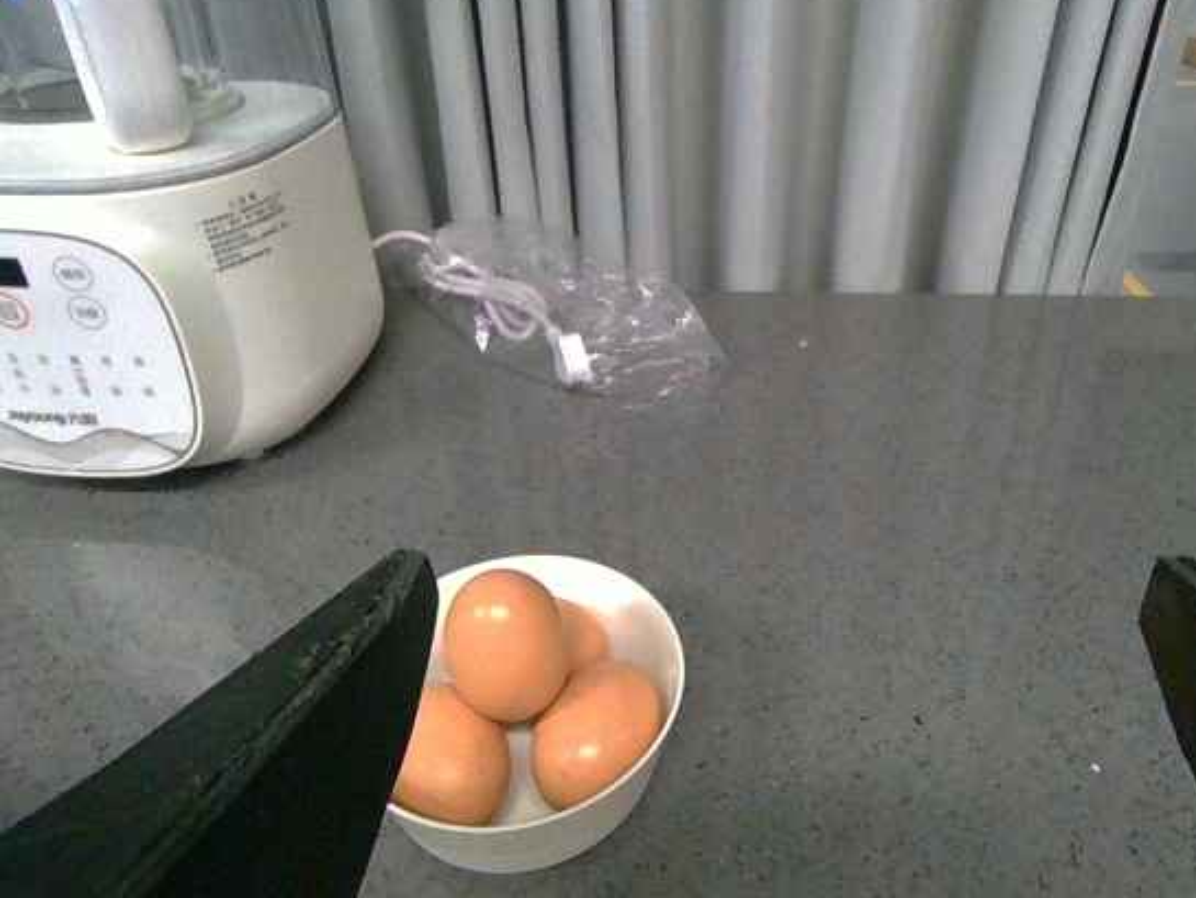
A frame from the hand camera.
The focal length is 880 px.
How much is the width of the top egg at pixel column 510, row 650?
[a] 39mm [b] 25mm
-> a
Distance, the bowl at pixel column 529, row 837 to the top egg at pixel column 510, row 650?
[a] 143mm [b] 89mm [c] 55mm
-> c
